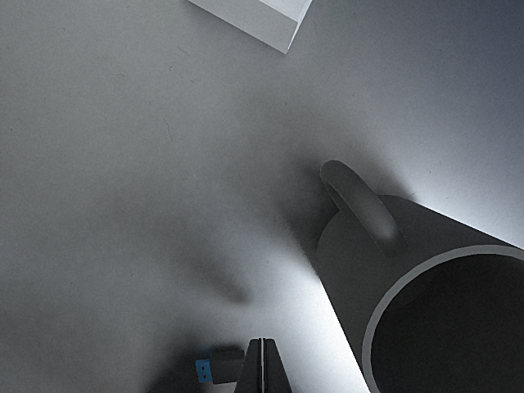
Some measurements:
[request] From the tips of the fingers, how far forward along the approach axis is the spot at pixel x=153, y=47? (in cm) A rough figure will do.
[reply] ~2 centimetres
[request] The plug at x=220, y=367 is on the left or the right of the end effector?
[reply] left
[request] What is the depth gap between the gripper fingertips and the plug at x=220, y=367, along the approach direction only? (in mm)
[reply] ~12 millimetres
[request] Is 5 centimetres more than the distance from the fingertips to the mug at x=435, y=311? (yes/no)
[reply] no
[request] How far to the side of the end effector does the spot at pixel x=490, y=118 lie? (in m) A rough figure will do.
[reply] 0.13 metres right
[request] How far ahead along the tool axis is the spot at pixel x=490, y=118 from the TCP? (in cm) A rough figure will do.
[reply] ~2 centimetres
